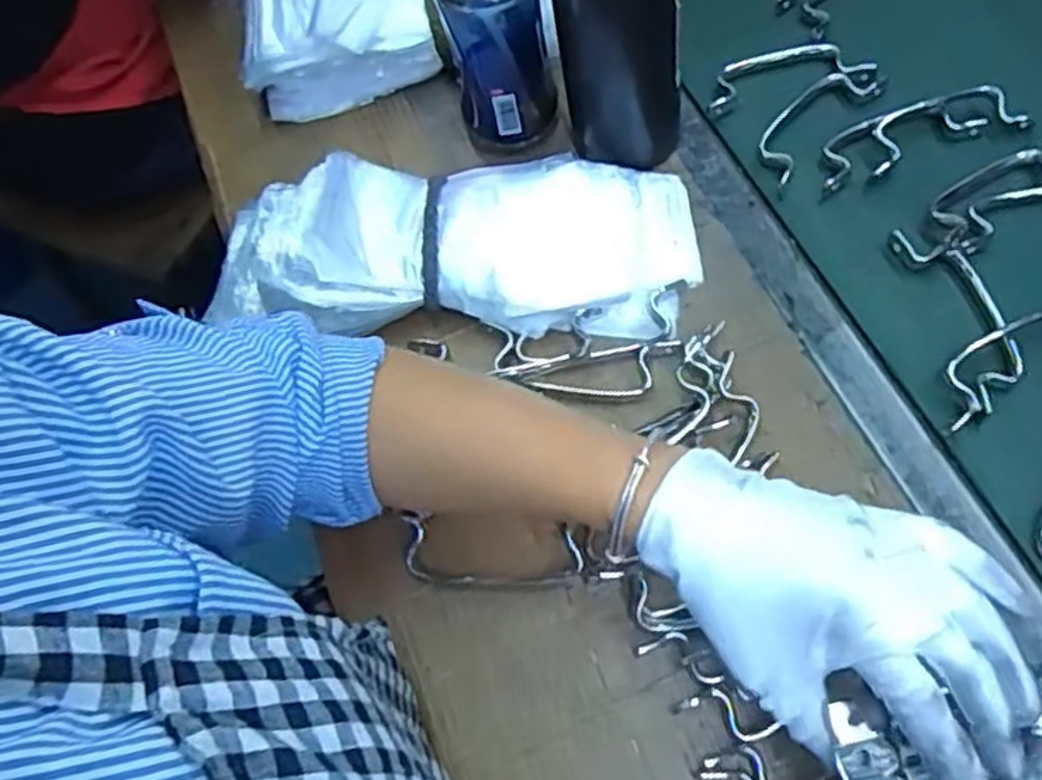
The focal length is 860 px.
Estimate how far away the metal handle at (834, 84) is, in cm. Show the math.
Edge pixels: (763, 167), (871, 64)
True size ≈ 10.7 cm
Size in pixels = √((871 - 763)² + (167 - 64)²) = 149 px
Depth = focal length · true size / size in pixels = 860 · 10.7 / 149 = 61.8 cm
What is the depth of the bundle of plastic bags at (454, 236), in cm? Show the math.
Edge pixels: (227, 240), (700, 252)
True size ≈ 30.7 cm
Size in pixels = √((700 - 227)² + (252 - 240)²) = 473 px
Depth = focal length · true size / size in pixels = 860 · 30.7 / 473 = 55.8 cm
